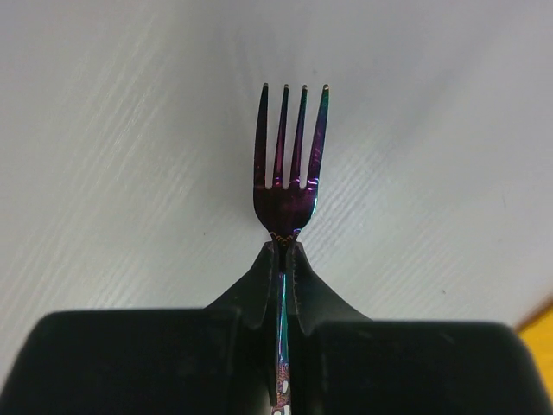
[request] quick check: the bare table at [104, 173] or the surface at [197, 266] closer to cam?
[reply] The bare table at [104, 173] is in front.
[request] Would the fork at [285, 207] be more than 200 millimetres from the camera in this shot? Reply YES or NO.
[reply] NO
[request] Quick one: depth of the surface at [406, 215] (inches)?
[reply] Looks like 6.5 inches.
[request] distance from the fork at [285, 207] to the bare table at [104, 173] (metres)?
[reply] Roughly 0.078 metres in a straight line.
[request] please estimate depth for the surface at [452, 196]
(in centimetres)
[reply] 16.4 centimetres or so.
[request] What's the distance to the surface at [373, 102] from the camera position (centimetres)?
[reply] 14.0 centimetres, roughly.
